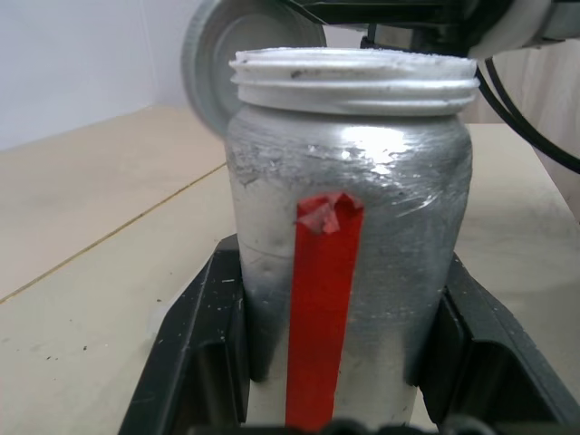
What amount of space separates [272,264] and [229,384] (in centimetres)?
2.3

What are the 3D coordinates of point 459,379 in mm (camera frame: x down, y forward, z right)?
(28, 62, 30)

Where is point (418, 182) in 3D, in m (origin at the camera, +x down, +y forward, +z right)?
(-0.006, 0.056, 0.020)

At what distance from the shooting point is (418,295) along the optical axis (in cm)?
6.1

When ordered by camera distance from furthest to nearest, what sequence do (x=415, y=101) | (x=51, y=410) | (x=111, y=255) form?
1. (x=111, y=255)
2. (x=51, y=410)
3. (x=415, y=101)

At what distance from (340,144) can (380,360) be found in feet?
0.130

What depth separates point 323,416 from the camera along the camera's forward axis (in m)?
0.070

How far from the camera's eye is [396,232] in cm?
5.6

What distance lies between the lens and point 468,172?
62 mm

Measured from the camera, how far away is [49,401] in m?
0.170

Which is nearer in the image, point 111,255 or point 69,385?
point 69,385

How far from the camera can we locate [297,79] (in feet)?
0.178

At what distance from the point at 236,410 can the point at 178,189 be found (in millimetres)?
344

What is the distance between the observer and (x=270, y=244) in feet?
0.198

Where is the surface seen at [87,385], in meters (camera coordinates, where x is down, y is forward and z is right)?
(0.084, 0.178, -0.102)

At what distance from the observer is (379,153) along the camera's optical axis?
0.055 meters

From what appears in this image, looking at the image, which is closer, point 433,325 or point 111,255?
point 433,325

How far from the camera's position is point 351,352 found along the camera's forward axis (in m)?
0.064

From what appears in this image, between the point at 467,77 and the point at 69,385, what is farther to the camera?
the point at 69,385

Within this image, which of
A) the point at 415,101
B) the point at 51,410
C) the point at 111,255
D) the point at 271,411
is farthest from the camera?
the point at 111,255

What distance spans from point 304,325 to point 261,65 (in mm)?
43
